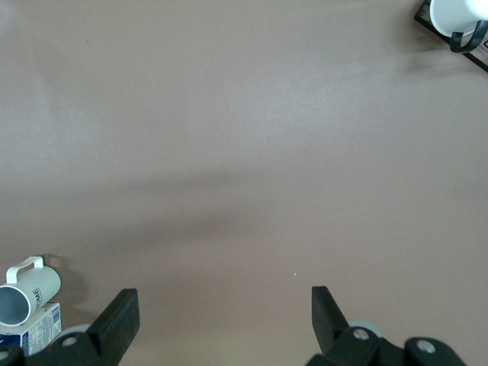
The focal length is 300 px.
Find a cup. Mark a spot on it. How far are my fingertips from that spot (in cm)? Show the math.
Where the fingertips would meet: pixel (226, 291), depth ≈ 16.4 cm
Cup: pixel (26, 291), depth ≈ 54.4 cm
Ahead = object depth - fingertip depth = 54.4 - 16.4 = 38.0 cm
Right of the fingertips ≈ -39.8 cm
Down from the fingertips ≈ 14.0 cm
Distance = √(ahead² + right² + down²) = √(38.0² + (-39.8)² + 14.0²) = 56.8 cm
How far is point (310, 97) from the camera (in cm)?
56.9
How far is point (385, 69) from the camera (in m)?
0.556
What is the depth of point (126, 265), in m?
0.643
